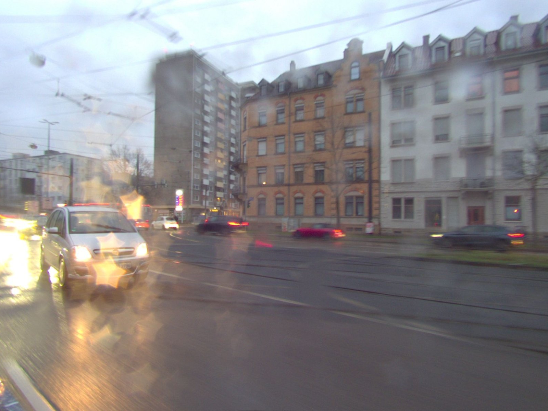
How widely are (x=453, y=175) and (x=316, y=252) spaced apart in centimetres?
2173

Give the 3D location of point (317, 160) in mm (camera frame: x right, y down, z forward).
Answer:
(4671, -4658, 37036)

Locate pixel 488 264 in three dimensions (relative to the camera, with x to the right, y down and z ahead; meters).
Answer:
(6.69, 1.79, 11.08)

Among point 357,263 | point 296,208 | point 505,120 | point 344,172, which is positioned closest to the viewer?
point 357,263

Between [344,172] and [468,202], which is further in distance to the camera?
[344,172]

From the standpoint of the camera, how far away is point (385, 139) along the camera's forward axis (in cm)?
3410

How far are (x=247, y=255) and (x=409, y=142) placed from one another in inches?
1229

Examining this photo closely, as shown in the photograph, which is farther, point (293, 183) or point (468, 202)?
point (293, 183)

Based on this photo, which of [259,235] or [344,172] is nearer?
[259,235]

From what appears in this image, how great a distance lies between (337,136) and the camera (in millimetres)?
36087

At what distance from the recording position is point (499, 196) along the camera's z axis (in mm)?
29839

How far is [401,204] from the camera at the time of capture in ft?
127

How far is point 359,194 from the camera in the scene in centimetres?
3486

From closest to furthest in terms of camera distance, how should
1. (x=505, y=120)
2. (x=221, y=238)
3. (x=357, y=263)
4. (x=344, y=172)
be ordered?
(x=357, y=263)
(x=221, y=238)
(x=505, y=120)
(x=344, y=172)

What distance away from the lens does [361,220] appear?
1363 inches

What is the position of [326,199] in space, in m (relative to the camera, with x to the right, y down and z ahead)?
(5.47, -0.62, 36.42)

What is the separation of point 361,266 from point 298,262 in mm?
2015

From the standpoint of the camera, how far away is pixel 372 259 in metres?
12.7

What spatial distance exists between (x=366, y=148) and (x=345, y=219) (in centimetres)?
721

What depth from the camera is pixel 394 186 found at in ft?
110

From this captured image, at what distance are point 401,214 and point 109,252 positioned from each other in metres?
30.5

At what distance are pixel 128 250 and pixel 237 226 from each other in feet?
56.6

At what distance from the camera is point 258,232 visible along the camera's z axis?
1408 inches
